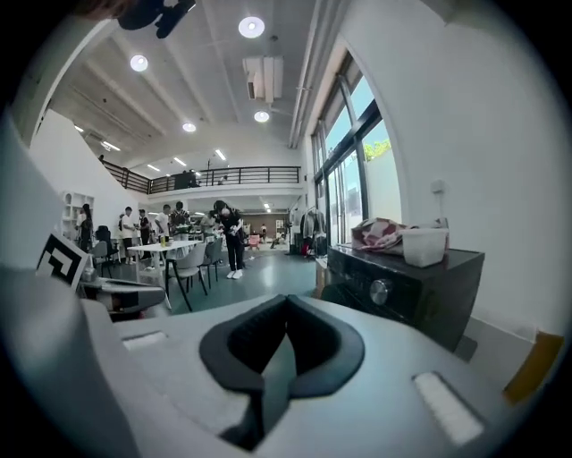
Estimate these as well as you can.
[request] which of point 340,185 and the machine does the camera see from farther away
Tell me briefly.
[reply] Between point 340,185 and the machine, the greater distance from the camera belongs to point 340,185.
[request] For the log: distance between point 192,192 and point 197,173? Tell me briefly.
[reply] Measured point to point, point 192,192 and point 197,173 are 3.2 ft apart.
